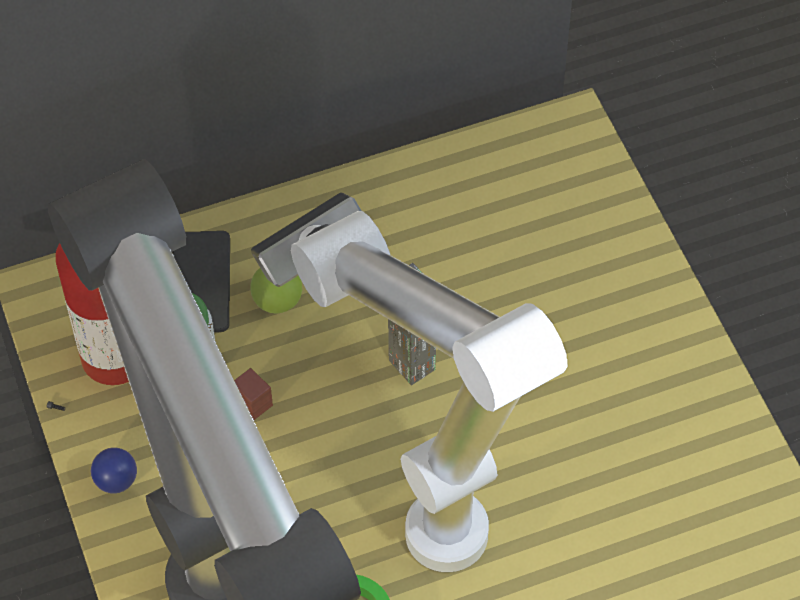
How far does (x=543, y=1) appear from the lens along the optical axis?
2917 millimetres

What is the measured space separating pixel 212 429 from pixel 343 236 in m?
0.372

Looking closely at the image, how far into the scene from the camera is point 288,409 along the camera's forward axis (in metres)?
2.657

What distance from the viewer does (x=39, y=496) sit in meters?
3.311

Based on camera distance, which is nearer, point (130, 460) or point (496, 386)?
point (496, 386)

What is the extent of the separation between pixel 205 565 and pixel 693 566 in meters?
0.595

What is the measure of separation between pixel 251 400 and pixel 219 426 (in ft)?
2.170

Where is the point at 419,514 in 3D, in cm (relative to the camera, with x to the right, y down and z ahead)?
(2.4, 26.0, 253.7)

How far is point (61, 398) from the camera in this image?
2668 millimetres

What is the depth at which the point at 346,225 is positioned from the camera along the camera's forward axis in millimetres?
2256

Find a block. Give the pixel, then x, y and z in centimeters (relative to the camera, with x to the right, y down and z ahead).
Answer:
[254, 392], at (-18.2, 11.6, 261.5)

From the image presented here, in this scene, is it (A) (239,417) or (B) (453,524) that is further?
(B) (453,524)

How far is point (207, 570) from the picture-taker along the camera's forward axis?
241.0cm

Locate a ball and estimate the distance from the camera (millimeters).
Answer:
[113,470], 2551 millimeters

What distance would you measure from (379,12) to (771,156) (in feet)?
3.624

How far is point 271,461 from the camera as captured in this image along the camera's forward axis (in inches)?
77.18

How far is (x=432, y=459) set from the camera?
234.9 cm

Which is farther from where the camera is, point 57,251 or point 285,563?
point 57,251

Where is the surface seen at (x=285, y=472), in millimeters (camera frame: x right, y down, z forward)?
(-143, 215, 2608)
